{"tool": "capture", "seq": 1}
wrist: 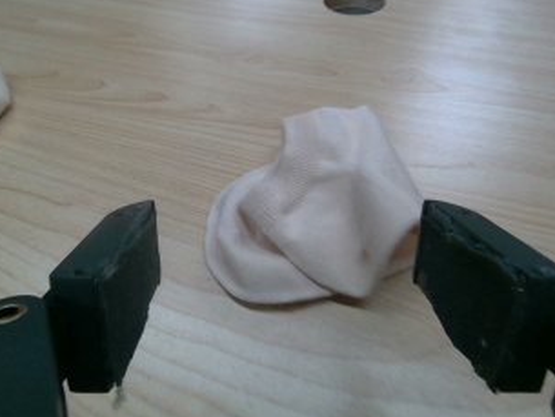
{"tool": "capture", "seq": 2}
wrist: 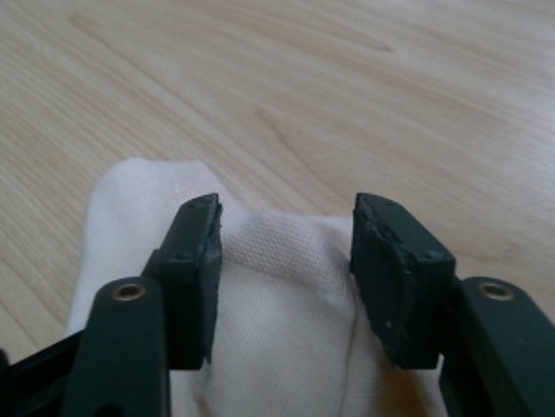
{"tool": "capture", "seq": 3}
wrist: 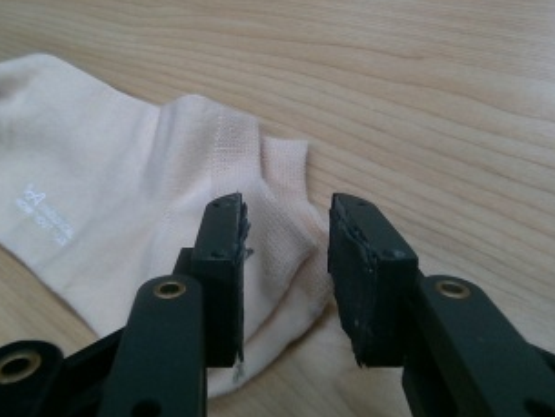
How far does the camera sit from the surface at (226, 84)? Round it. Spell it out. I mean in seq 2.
Six inches
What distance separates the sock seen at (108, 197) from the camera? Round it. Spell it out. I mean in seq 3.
Six inches
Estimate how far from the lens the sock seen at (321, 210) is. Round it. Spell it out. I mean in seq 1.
Seven inches
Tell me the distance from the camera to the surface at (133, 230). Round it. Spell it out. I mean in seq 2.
Four inches
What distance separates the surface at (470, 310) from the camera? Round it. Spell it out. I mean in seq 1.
Three inches
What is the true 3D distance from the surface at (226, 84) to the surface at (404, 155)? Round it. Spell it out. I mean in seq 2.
Three inches
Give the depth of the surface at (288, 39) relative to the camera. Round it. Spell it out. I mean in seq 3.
Eight inches
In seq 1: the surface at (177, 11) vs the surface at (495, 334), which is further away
The surface at (177, 11)
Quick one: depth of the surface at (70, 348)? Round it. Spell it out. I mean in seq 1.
Three inches
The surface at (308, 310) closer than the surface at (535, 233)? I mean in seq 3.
Yes
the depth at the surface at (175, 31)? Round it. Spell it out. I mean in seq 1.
Twelve inches
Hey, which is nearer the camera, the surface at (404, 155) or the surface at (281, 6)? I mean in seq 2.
The surface at (404, 155)
